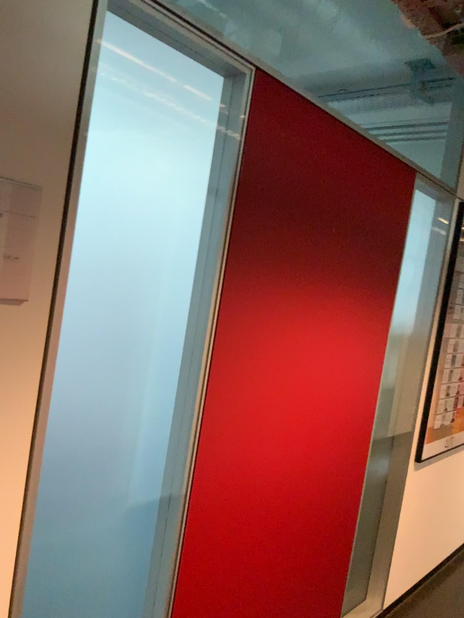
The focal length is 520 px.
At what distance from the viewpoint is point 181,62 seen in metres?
1.29

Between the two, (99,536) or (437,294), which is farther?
(437,294)

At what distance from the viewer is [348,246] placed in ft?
6.06

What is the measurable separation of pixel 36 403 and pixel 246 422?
0.70 m

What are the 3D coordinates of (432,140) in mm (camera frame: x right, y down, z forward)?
(998, -805, 2561)

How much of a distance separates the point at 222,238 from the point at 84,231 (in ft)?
1.25

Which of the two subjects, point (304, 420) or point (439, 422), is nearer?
point (304, 420)

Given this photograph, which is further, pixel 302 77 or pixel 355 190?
pixel 302 77

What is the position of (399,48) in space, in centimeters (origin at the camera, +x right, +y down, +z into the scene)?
(92, -140, 284)

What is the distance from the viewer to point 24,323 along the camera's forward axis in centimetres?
99

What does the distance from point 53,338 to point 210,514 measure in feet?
2.52

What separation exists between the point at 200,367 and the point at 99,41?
2.64 feet

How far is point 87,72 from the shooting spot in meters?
1.00

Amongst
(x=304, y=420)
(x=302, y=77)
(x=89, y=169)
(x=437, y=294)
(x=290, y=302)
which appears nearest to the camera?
(x=89, y=169)

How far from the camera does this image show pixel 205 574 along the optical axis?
1502mm

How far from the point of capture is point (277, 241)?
1.54 metres

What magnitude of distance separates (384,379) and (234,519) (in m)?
1.24

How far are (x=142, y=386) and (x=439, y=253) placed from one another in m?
1.75

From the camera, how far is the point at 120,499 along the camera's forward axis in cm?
136

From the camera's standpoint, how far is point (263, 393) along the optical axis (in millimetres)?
1595

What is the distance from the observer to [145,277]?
132cm

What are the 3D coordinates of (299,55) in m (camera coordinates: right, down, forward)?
(0.41, -1.48, 3.10)

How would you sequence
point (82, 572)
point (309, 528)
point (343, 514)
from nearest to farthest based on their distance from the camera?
point (82, 572) < point (309, 528) < point (343, 514)
